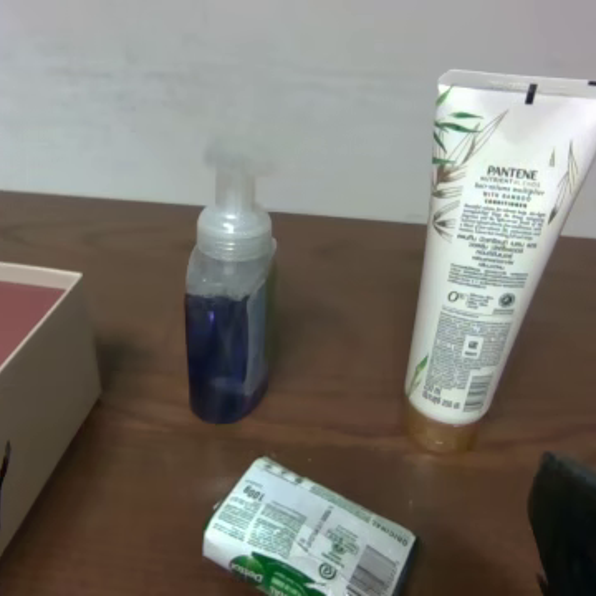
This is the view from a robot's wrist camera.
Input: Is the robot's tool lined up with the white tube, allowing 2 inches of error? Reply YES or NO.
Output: NO.
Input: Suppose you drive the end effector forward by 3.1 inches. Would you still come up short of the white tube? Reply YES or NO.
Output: YES.
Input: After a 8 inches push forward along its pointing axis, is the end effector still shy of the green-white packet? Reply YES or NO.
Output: NO.
